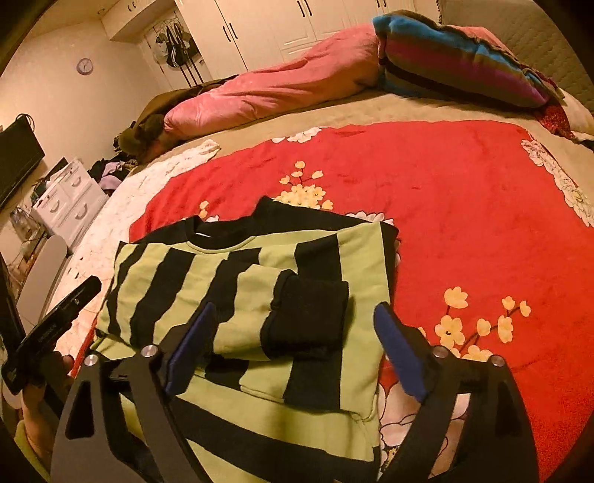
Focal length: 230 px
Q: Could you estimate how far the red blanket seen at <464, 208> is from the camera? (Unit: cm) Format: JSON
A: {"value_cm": 20.6}
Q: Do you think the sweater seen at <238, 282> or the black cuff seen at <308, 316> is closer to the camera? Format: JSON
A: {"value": "black cuff"}
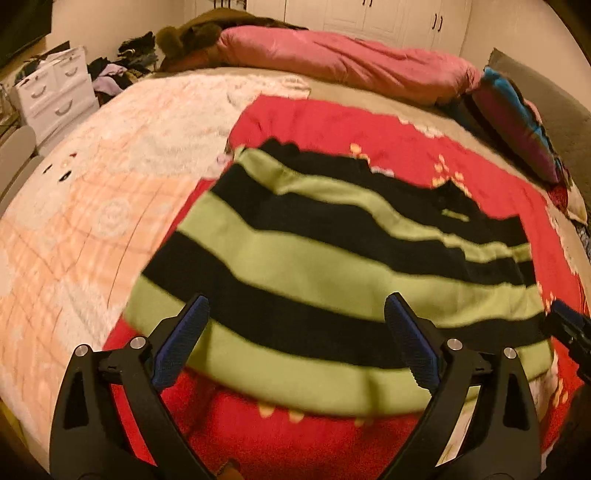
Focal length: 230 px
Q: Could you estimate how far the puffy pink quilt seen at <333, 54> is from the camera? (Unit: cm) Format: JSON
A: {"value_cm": 53.4}
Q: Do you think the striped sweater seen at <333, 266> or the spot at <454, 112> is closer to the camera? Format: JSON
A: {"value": "striped sweater seen at <333, 266>"}
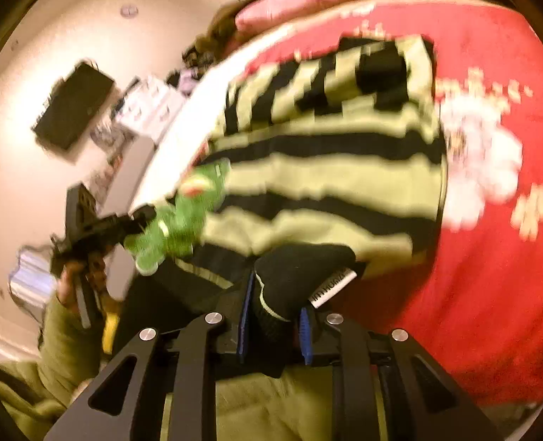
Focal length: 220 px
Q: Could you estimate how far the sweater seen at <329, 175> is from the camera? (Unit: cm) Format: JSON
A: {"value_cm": 20.4}
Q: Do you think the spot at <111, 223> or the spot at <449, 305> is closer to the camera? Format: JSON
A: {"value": "spot at <449, 305>"}
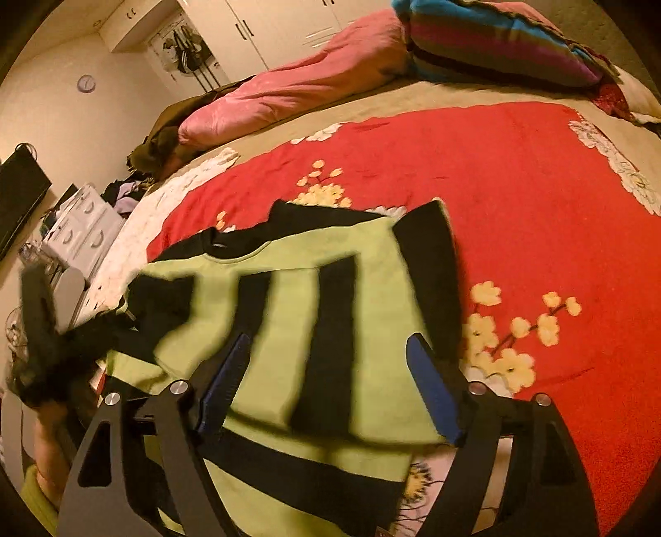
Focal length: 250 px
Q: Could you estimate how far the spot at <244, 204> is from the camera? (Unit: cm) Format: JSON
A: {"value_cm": 37.1}
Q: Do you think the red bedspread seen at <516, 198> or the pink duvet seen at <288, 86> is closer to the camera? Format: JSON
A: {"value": "red bedspread"}
